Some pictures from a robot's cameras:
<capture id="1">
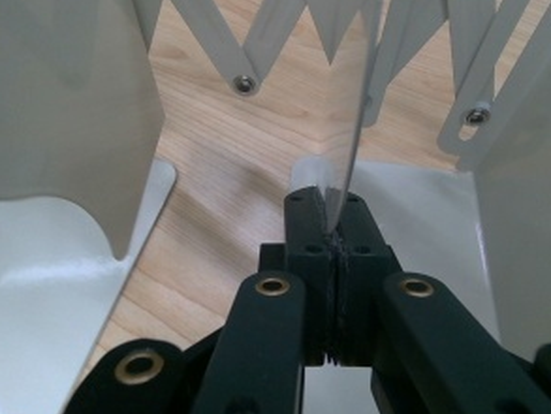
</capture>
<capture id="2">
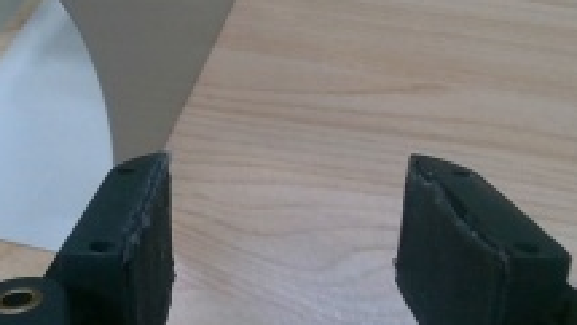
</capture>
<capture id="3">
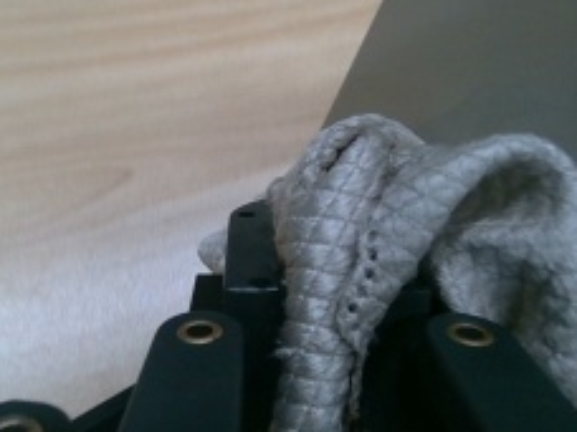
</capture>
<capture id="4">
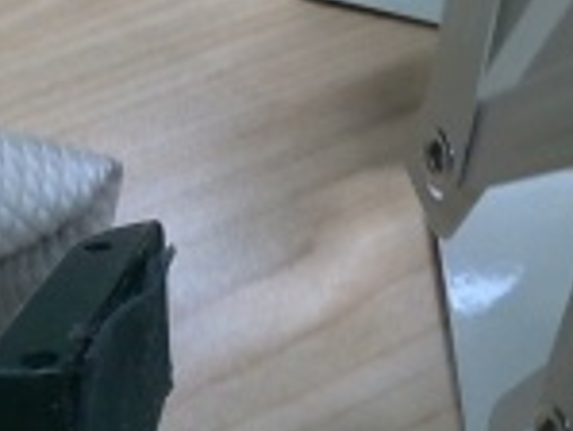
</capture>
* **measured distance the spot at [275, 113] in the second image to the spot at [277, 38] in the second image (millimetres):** 40
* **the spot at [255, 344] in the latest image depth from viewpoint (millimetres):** 163
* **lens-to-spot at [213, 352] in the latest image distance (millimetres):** 160
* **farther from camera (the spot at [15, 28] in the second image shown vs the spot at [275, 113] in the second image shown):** spot at [15, 28] in the second image shown
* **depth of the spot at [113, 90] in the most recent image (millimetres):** 185
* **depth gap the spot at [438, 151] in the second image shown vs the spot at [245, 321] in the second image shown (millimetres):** 32
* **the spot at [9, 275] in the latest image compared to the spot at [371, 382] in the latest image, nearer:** spot at [9, 275] in the latest image
